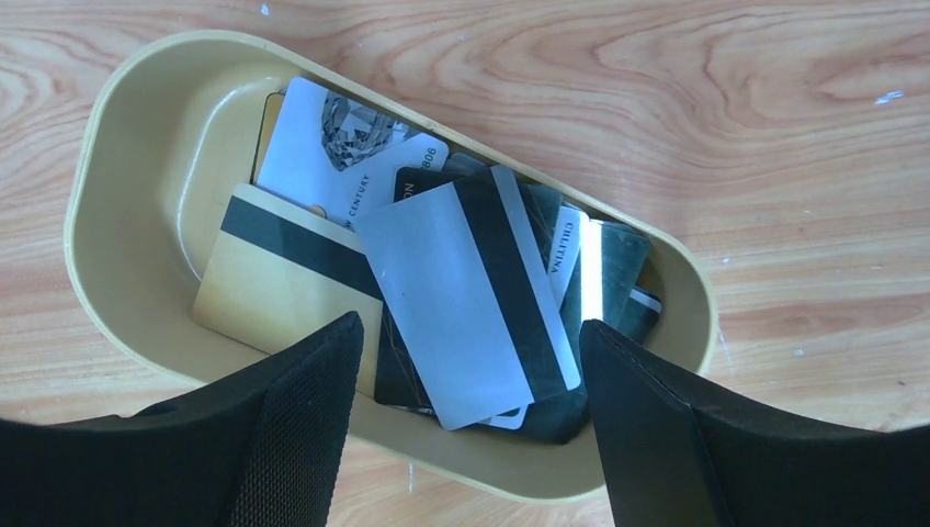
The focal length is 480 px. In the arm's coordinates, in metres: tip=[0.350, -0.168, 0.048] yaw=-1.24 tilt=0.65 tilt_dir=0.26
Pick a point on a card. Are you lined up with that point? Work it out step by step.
Card: pixel (460, 273)
Spot straight below the gripper: (469, 313)
Error right in the picture: about -0.004 m
Error up in the picture: about 0.014 m
Picture right, in the arm's axes = (cos(yaw), sin(yaw)) = (cos(-1.24), sin(-1.24)) = (0.325, -0.946)
Picture up, in the arm's axes = (-sin(yaw), cos(yaw)) = (0.946, 0.325)
Move = error right * picture right + error up * picture up = -0.004 * (0.325, -0.946) + 0.014 * (0.946, 0.325) = (0.012, 0.008) m
Goal = tip + move = (0.350, -0.168) + (0.012, 0.008) = (0.362, -0.160) m
Length of the move = sqrt(0.012^2 + 0.008^2) = 0.014 m
Lined up (within 0.02 m)? 0.014 < 0.02, so yes
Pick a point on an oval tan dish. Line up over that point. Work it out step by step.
Oval tan dish: pixel (176, 115)
Spot straight below the gripper: (469, 313)
Error right in the picture: about -0.099 m
Error up in the picture: about 0.065 m
Picture right, in the arm's axes = (cos(yaw), sin(yaw)) = (cos(-1.24), sin(-1.24)) = (0.325, -0.946)
Picture up, in the arm's axes = (-sin(yaw), cos(yaw)) = (0.946, 0.325)
Move = error right * picture right + error up * picture up = -0.099 * (0.325, -0.946) + 0.065 * (0.946, 0.325) = (0.029, 0.115) m
Goal = tip + move = (0.350, -0.168) + (0.029, 0.115) = (0.379, -0.053) m
Length of the move = sqrt(0.029^2 + 0.115^2) = 0.119 m
Lined up before moving (within 0.02 m)? 0.119 >= 0.02, so no
